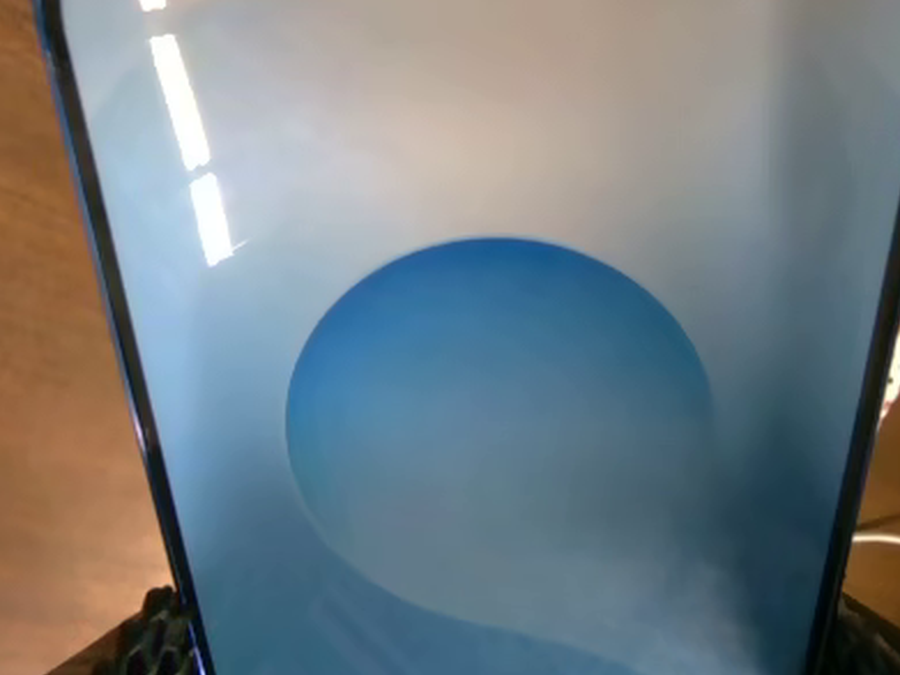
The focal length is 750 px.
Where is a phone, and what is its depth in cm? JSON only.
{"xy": [502, 194], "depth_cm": 6.7}
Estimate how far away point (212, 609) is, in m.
0.086
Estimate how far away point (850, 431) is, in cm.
7.6
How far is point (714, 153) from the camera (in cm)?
6.5
